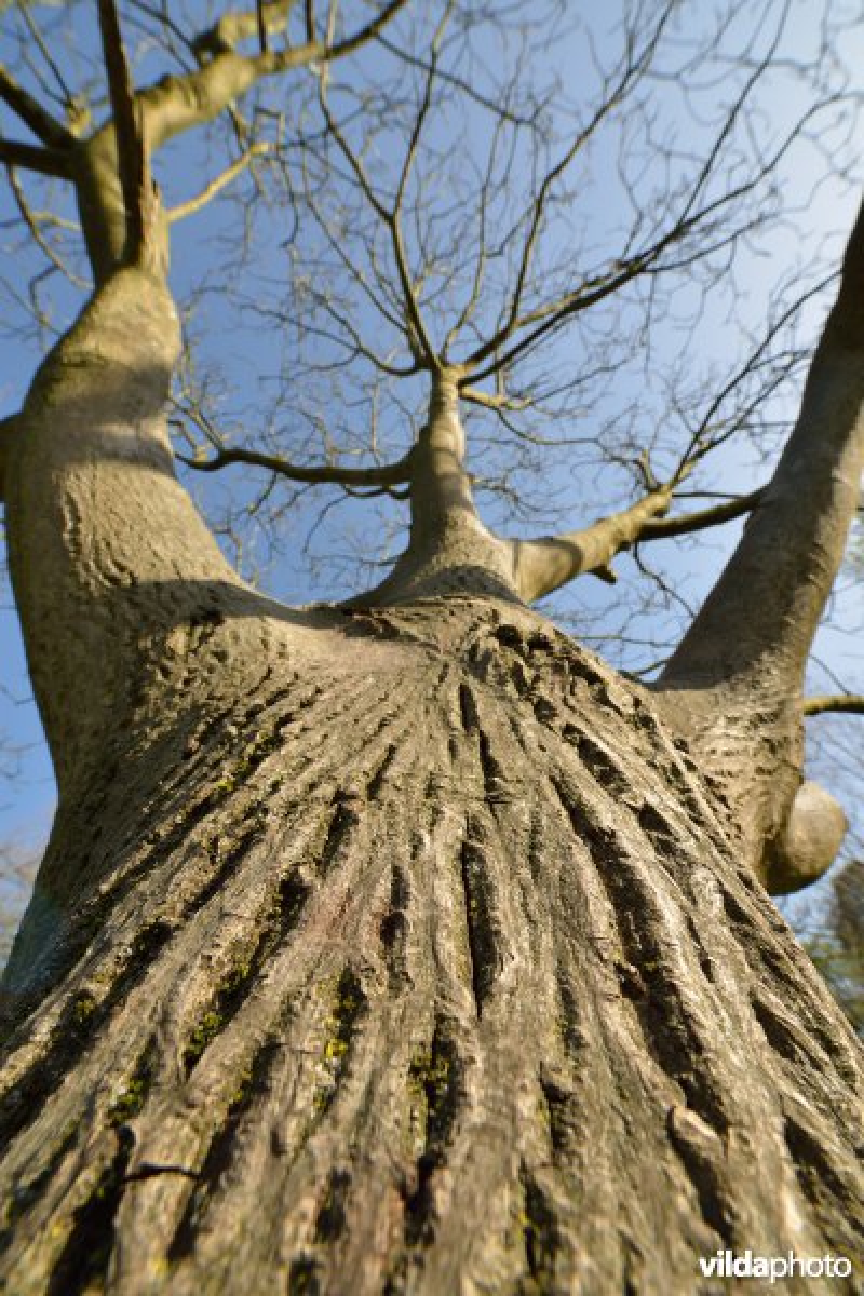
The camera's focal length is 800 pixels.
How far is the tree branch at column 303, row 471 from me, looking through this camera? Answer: The camera is 11.2 feet from the tree branch at column 303, row 471.
